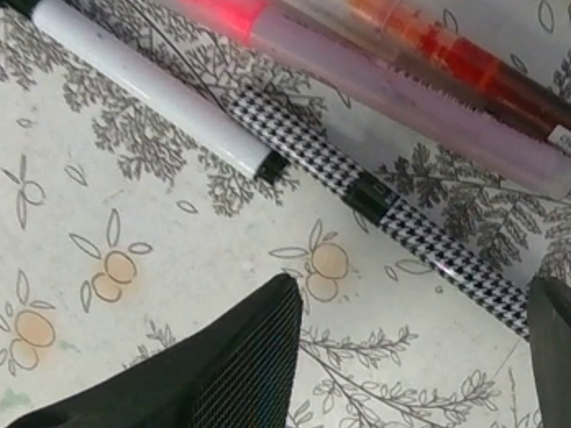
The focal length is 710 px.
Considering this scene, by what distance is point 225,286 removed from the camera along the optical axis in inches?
7.80

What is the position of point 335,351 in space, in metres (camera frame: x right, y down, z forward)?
(0.014, 0.037, 0.192)

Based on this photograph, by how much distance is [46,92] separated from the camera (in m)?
0.20

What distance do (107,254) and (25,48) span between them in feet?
0.19

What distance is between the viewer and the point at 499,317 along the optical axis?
0.546 ft

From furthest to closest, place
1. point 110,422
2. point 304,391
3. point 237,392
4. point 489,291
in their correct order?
point 304,391 → point 489,291 → point 237,392 → point 110,422

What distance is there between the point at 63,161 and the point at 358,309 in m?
0.09

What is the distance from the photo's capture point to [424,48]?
0.15 metres

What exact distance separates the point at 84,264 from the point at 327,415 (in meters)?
0.08

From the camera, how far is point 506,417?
17.9 centimetres

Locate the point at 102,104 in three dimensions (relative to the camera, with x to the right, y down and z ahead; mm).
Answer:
(-46, -29, 196)

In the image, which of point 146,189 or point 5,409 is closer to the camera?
point 146,189

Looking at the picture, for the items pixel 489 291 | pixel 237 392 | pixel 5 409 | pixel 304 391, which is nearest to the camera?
pixel 237 392

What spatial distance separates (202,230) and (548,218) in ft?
0.30

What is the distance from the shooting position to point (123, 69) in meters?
0.18

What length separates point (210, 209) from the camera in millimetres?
193

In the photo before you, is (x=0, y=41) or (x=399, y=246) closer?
(x=399, y=246)

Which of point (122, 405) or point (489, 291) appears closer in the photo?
point (122, 405)

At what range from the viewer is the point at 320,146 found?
6.90 inches

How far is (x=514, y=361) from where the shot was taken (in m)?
0.17

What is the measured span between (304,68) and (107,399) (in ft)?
0.32

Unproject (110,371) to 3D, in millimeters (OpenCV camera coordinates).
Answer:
(-49, 46, 219)

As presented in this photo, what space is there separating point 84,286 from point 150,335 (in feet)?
0.08
